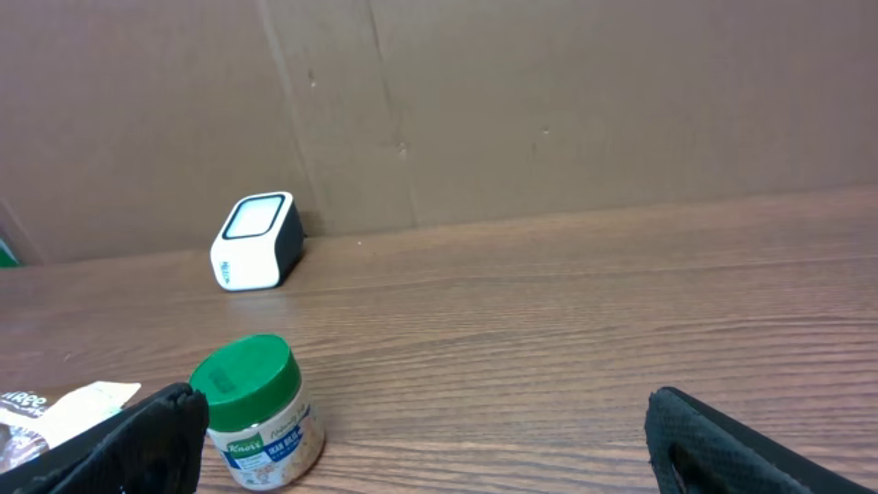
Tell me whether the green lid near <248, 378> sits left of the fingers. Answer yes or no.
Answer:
yes
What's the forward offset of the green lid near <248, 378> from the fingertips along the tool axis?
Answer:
Around 14.5cm to go.
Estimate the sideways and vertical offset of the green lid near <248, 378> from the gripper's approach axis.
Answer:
Go 11.7cm to the left and 11.9cm down.
